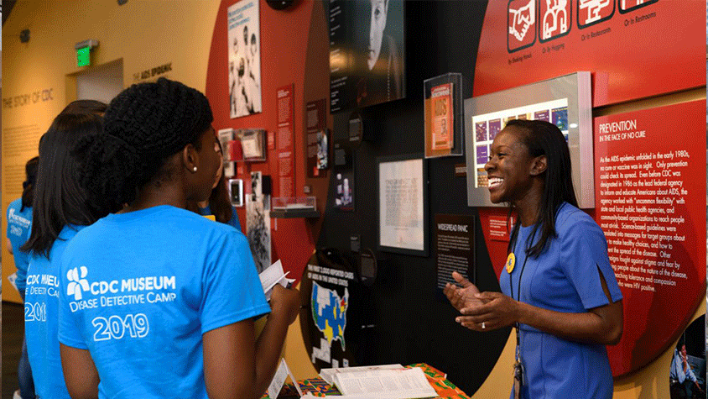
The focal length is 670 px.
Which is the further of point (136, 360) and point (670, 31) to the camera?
point (670, 31)

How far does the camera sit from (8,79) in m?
9.48

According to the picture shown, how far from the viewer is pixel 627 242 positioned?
7.55 feet

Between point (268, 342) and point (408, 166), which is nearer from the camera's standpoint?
point (268, 342)

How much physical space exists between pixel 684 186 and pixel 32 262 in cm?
197

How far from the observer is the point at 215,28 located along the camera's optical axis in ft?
18.4

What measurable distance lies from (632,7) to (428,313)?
5.96ft

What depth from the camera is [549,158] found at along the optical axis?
202cm

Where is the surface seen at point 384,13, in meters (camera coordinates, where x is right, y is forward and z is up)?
(0.16, 3.54, 0.98)

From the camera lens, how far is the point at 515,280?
79.7 inches

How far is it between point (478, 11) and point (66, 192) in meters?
2.01

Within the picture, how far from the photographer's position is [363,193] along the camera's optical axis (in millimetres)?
4004

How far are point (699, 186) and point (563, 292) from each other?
58cm

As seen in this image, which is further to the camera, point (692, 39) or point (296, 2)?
point (296, 2)

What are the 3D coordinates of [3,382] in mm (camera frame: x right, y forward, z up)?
(-2886, 5551, -1507)

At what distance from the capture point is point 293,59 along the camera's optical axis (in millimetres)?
4660

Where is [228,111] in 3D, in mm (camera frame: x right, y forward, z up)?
(-1035, 5559, 727)

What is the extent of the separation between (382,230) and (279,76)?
1.63 meters

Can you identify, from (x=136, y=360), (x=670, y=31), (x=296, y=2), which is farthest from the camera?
(x=296, y=2)

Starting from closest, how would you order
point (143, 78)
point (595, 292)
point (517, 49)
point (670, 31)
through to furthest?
point (595, 292), point (670, 31), point (517, 49), point (143, 78)

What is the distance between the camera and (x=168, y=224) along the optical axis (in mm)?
1248

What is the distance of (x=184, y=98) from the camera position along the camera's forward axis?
128cm

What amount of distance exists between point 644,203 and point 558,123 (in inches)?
17.7
